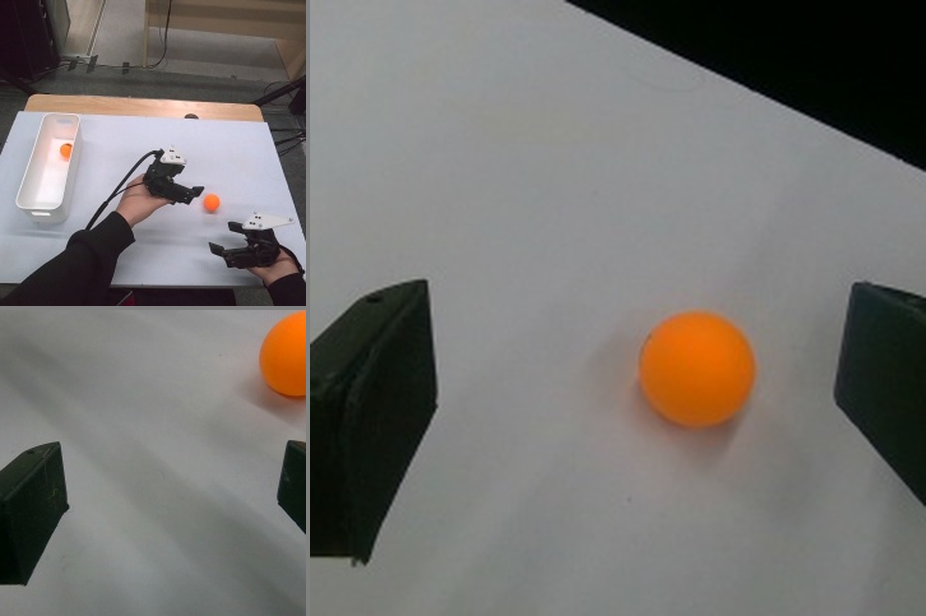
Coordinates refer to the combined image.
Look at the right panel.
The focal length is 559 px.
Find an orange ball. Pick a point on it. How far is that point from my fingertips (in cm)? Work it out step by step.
Where the fingertips would meet: at (629, 318), depth ≈ 11.2 cm
Orange ball: at (696, 370), depth ≈ 18.1 cm
Forward = object depth - fingertip depth = 18.1 - 11.2 = 6.9 cm
Right of the fingertips ≈ 2.8 cm
Down from the fingertips ≈ 1.8 cm
Distance = √(forward² + right² + down²) = √(6.9² + 2.8² + 1.8²) = 7.7 cm
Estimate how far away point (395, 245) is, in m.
0.232
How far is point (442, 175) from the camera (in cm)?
26.0
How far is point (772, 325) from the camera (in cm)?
24.1
